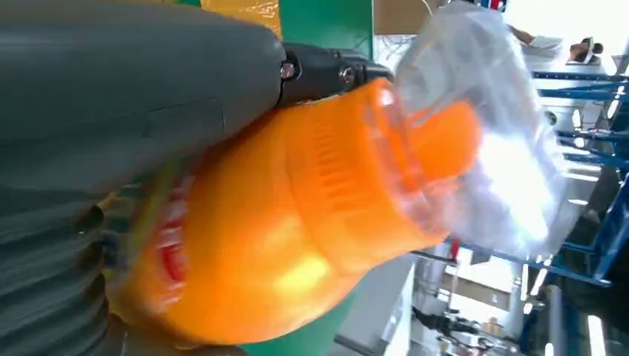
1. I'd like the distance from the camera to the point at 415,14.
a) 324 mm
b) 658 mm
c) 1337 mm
b)
